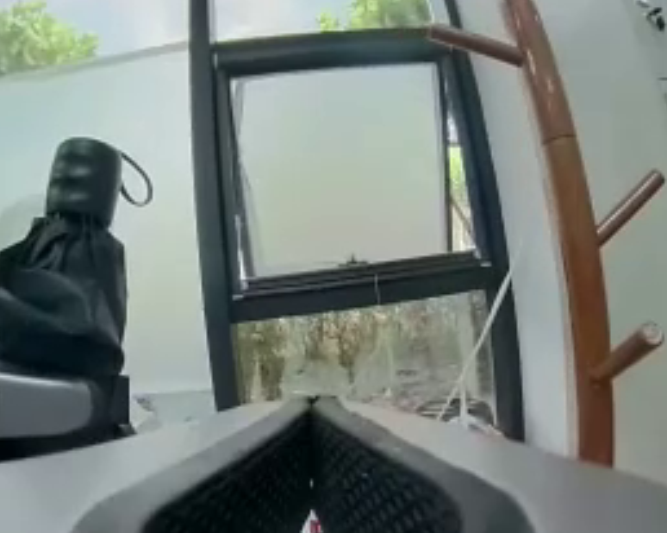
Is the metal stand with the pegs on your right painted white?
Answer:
No, the stand with pegs is brown and looks like wood.
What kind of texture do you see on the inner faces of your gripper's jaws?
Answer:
The dark inner faces have a grid-like, bumpy texture.
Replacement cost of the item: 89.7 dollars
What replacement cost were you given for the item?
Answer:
89.7 dollars
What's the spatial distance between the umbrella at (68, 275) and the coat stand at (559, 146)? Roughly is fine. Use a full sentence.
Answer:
The vector from the umbrella at (68, 275) to the coat stand at (559, 146) has a length of 37 cm.
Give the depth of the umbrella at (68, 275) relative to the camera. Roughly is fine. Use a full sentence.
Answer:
From where the picture was taken, the umbrella at (68, 275) is about 17 cm away.
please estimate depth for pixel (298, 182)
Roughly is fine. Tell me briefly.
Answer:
Pixel (298, 182) has a depth from the camera of 132 cm.
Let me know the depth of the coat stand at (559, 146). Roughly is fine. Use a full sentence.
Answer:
The camera's distance to the coat stand at (559, 146) comes out to 30 cm.
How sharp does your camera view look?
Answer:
The image is rather soft and blurry, with little fine detail.
